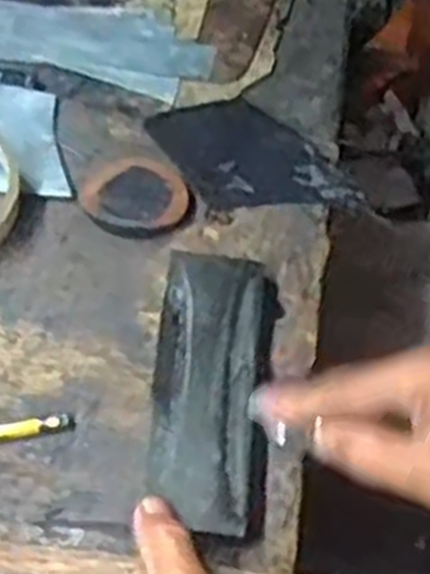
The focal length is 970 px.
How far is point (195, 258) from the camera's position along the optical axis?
1.673 feet

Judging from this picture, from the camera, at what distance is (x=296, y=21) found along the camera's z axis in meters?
0.642

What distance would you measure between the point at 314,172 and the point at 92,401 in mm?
184

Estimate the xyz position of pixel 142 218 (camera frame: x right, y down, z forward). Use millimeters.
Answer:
(-39, -36, 535)

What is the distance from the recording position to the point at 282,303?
52.0 centimetres

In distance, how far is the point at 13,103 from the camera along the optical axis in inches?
23.04

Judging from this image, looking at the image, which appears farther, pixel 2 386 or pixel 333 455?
pixel 2 386

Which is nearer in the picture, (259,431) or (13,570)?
(13,570)

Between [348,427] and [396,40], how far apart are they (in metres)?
0.613

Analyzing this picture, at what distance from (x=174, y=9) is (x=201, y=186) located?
0.159 metres

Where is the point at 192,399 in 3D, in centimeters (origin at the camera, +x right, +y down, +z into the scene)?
(-1.1, 5.5, 47.0)

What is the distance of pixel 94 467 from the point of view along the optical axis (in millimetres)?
465

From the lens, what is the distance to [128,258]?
1.737ft

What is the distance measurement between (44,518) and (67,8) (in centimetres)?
34.9

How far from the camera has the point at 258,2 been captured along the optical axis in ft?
2.121

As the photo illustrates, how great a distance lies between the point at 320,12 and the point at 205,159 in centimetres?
15.2

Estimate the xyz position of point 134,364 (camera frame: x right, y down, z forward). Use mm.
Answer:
(-41, 40, 497)

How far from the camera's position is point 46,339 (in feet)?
1.653

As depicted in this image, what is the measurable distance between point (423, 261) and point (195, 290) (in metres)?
0.361

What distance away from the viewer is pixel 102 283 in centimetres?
52.1
